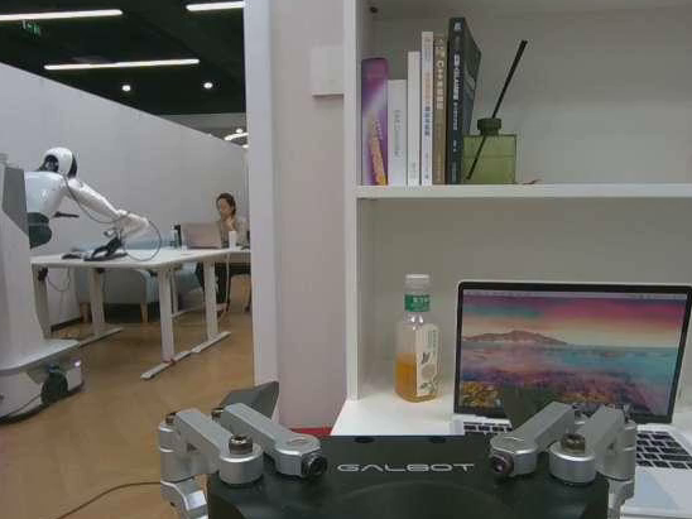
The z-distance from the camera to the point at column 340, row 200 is 1023 millimeters.
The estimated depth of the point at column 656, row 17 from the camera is 887 millimeters.
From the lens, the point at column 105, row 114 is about 4490 millimeters away.
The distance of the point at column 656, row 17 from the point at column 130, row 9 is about 5386 millimeters.
